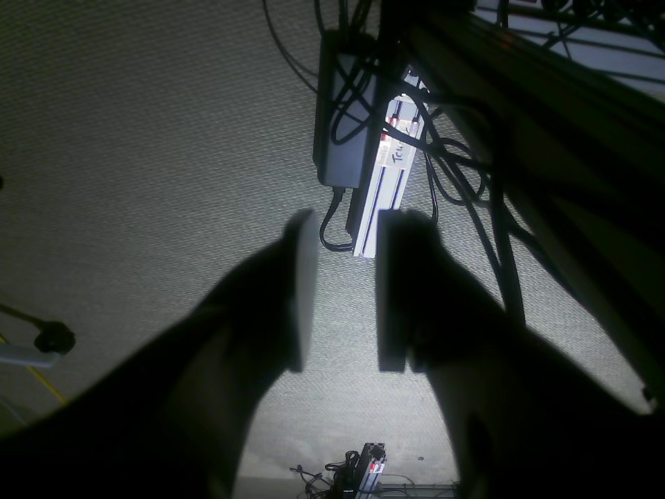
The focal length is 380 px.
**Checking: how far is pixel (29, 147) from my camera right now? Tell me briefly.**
That's 42.1 cm.

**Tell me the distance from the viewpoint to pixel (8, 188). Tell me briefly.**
I'd say 45.1 cm.

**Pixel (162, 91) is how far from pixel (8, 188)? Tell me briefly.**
It comes to 22.8 cm.

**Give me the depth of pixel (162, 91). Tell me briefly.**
Approximately 38.5 cm.

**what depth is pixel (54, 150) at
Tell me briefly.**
I'd say 42.3 cm.

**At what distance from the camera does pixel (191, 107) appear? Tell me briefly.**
That's 39.3 cm.

